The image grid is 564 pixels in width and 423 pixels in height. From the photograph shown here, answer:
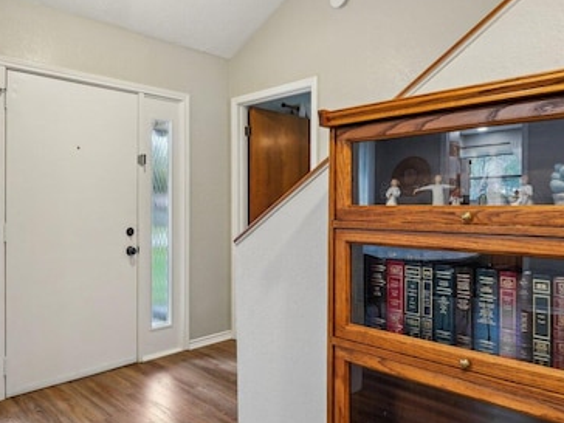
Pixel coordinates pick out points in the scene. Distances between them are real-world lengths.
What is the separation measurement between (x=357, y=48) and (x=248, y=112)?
1.18 meters

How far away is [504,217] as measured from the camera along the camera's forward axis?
113 centimetres

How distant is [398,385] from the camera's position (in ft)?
4.52

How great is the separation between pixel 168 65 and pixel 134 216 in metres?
1.23

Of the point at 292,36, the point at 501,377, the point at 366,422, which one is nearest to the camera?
the point at 501,377

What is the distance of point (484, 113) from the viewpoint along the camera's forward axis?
1166mm

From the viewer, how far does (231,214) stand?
392 cm

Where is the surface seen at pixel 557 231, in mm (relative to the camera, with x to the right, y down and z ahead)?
(612, 44, 1066)

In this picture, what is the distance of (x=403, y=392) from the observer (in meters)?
1.38

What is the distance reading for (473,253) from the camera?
1.23 metres

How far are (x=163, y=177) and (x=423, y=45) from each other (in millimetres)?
2083

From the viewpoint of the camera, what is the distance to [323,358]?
1821mm

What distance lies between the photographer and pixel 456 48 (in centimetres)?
150

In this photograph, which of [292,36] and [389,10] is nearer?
[389,10]

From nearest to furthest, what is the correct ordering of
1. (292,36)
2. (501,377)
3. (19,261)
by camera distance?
(501,377)
(19,261)
(292,36)

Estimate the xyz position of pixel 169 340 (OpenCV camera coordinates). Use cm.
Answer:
(-92, 104, 356)

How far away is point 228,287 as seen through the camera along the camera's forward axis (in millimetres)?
3968

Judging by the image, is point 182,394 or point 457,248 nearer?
point 457,248

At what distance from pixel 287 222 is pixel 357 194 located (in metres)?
0.56

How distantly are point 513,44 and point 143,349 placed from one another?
307 centimetres

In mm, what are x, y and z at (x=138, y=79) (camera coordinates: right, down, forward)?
(-1099, -1005, 3296)

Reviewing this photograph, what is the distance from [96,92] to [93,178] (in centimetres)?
62

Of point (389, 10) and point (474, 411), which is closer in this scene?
point (474, 411)
